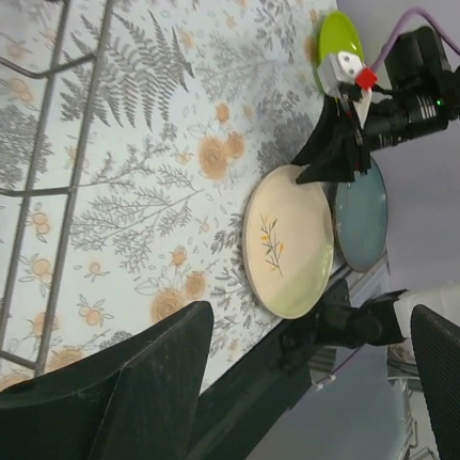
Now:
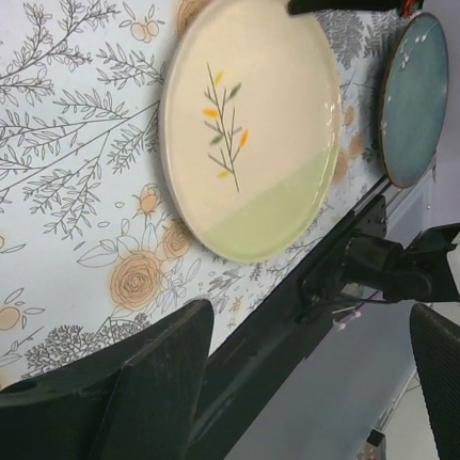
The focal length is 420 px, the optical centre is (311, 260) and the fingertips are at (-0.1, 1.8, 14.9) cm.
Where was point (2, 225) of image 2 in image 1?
[100, 258]
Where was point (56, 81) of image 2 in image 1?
[136, 182]
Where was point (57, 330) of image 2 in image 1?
[118, 333]
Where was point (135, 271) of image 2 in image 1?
[167, 303]
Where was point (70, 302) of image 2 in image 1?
[128, 315]
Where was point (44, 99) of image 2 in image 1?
[129, 191]
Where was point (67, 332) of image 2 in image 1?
[124, 336]
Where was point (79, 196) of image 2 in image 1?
[140, 248]
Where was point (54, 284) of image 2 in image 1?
[121, 301]
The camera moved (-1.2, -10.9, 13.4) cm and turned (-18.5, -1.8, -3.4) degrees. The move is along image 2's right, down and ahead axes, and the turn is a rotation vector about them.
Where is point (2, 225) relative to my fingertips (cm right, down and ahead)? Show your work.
In image 1: (100, 258)
Lens distortion: small
Corrected for the turn = (100, 258) rotated by (18.5, 1.8, 3.4) degrees = (109, 105)
Parallax in y = 105 - 225 = -120 px
Pixels from centre = 105 - 260 = -155 px
Depth = (focal length * move down - pixels from centre * move ahead) / parallax = (420 * (-10.9) - (-155) * 13.4) / (-120) = (-4578 - (-2077)) / (-120) = -2501 / (-120) = 20.8 cm
Right of the camera: about -15.5 cm
Down from the camera: about -1.7 cm
Offset = (right, down, depth) - fingertips = (-15.5, -1.7, 20.8) - (-0.1, 1.8, 14.9) = (-15.4, -3.5, 5.9) cm
Between the fingers? no
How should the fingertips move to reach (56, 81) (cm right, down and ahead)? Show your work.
In image 1: (136, 182)
Lens distortion: small
Corrected for the turn = (136, 182) rotated by (18.5, 1.8, 3.4) degrees = (140, 18)
Parallax in x = 140 - 56 = 84 px
Pixels from centre = 140 - 311 = -171 px
Depth = (focal length * move right - pixels from centre * move ahead) / parallax = (420 * (-1.2) - (-171) * 13.4) / 84 = (-504 - (-2291.4)) / 84 = 1787.4 / 84 = 21.3 cm
Right of the camera: about -13.2 cm
Down from the camera: about -9.2 cm
Offset = (right, down, depth) - fingertips = (-13.2, -9.2, 21.3) - (-0.1, 1.8, 14.9) = (-13.1, -11.0, 6.4) cm
Between the fingers? no
